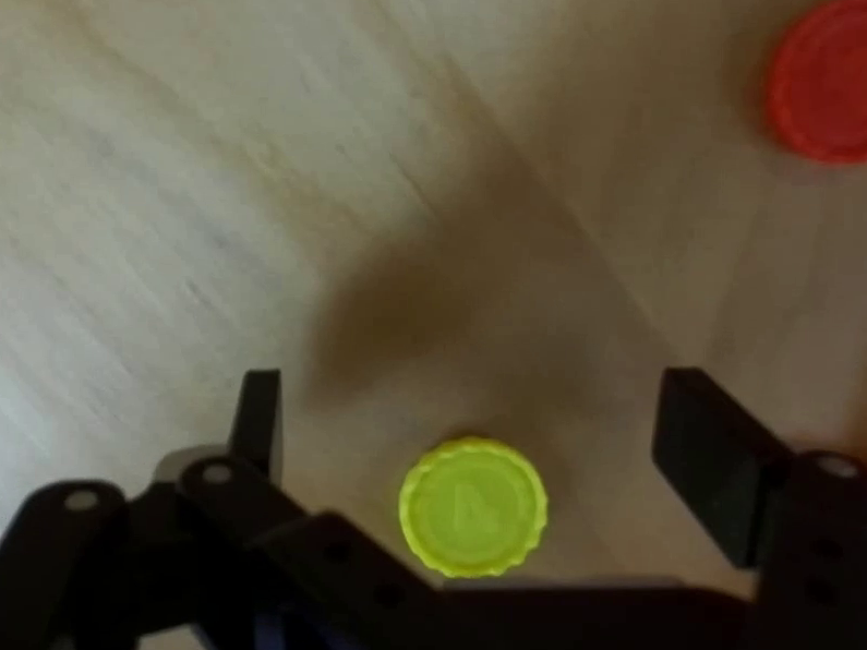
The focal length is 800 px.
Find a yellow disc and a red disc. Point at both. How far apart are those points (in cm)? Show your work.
Yellow disc: pixel (473, 508), depth ≈ 17.4 cm
Red disc: pixel (855, 79), depth ≈ 15.6 cm
Gap in the image plane ≈ 11.4 cm
Depth gap = 17.4 − 15.6 = 1.8 cm
Distance = √(gap in the image plane² + depth gap²) = √(11.4² + 1.8²) = 11.5 cm
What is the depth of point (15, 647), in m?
0.085
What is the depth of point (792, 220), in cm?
16.7
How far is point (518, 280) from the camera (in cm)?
16.9
